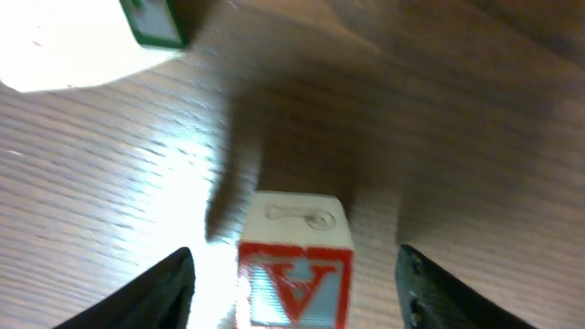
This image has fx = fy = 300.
Can you estimate how far the point at (118, 172) is from the point at (181, 257) (cm)? Digits only.
3.9
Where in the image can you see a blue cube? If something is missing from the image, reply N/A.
N/A
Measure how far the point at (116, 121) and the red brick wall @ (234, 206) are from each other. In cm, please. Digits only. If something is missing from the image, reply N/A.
N/A
Find out if the point at (417, 44) is farther than 5 cm from the camera
Yes
Depth to the green-marked cube, please. In cm, please. Digits only. If something is missing from the image, reply N/A.
6.8
